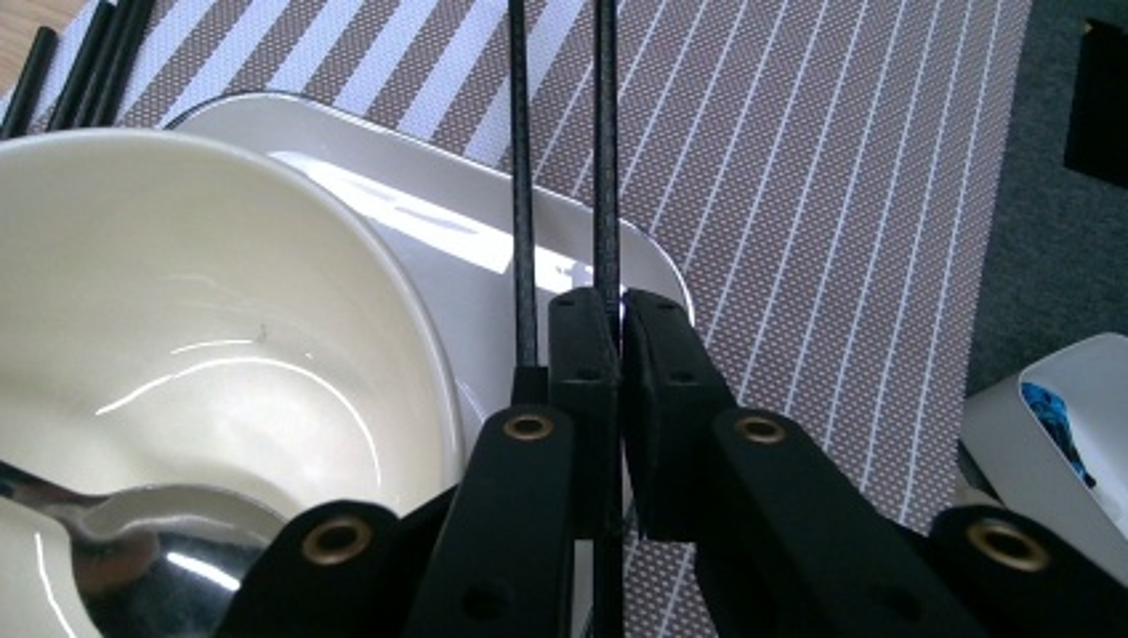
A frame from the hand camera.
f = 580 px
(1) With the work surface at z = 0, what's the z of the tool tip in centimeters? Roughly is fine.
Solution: 4 centimeters
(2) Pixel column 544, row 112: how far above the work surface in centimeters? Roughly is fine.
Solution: 0 centimeters
